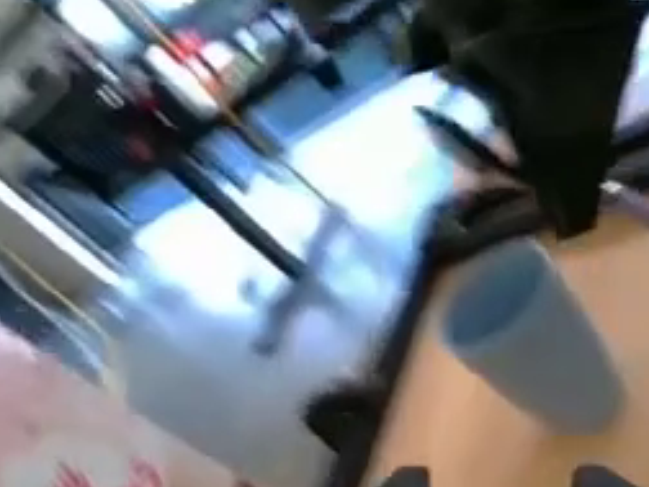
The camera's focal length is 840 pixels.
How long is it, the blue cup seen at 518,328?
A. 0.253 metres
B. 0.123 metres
B
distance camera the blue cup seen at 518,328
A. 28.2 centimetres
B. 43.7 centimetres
B
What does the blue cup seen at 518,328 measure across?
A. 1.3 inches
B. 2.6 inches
B
